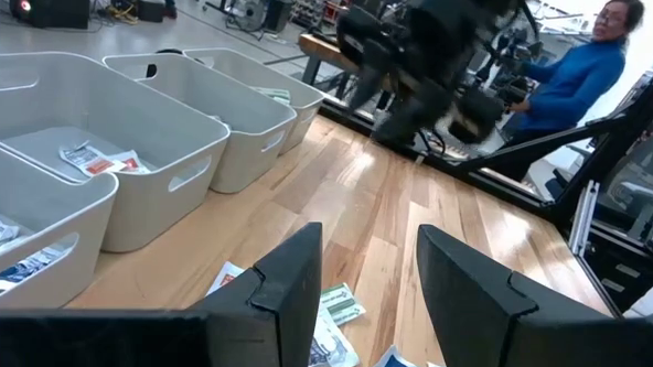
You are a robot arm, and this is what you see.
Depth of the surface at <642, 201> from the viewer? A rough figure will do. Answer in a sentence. I'd say 1008 millimeters.
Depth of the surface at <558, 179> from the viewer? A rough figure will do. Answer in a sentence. I'd say 752 millimeters.
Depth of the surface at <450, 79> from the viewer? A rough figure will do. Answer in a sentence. I'd say 335 millimeters.
